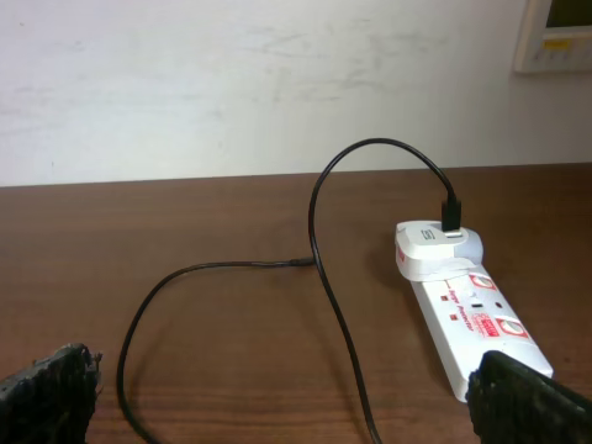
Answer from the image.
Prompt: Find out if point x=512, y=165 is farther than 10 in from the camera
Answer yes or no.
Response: Yes

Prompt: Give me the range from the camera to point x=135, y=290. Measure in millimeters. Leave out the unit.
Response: 391

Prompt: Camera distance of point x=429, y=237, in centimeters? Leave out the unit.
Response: 35.0

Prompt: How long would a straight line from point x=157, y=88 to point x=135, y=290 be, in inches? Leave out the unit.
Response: 12.1

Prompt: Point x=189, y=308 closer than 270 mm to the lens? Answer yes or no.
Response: No

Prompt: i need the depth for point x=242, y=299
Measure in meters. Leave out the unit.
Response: 0.375

